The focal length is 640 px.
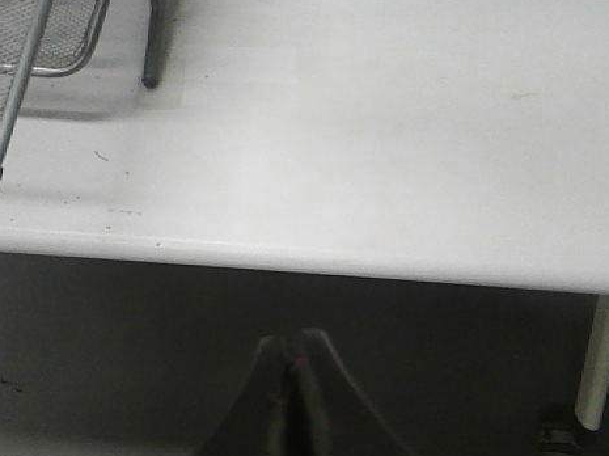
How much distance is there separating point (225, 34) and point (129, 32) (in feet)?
0.22

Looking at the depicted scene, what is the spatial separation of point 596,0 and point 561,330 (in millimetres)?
786

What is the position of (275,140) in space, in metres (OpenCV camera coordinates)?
(-0.018, -0.055, 0.407)

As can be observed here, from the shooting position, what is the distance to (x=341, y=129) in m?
0.41

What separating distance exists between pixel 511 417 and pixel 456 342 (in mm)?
142

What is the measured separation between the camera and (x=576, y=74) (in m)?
0.43

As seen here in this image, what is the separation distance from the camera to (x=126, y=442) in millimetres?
1049

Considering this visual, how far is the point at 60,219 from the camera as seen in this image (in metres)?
0.38

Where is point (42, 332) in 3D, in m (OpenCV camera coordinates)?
(-0.452, 0.179, 1.113)

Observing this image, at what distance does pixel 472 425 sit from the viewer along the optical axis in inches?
41.97

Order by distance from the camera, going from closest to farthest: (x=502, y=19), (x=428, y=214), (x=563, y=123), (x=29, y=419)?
(x=428, y=214)
(x=563, y=123)
(x=502, y=19)
(x=29, y=419)

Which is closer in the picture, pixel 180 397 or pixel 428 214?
pixel 428 214

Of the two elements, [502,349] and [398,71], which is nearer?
[398,71]

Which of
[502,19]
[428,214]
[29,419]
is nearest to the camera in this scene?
[428,214]

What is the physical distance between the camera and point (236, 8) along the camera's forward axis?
1.468 ft

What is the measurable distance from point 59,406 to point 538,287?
0.91 meters

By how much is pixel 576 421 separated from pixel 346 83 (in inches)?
33.98

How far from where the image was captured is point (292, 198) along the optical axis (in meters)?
0.39

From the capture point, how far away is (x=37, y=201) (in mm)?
388

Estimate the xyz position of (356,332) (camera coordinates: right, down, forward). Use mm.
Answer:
(90, 179, 1119)

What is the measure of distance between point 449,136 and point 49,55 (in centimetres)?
25.2

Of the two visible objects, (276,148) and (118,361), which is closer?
(276,148)

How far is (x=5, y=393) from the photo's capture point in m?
1.08
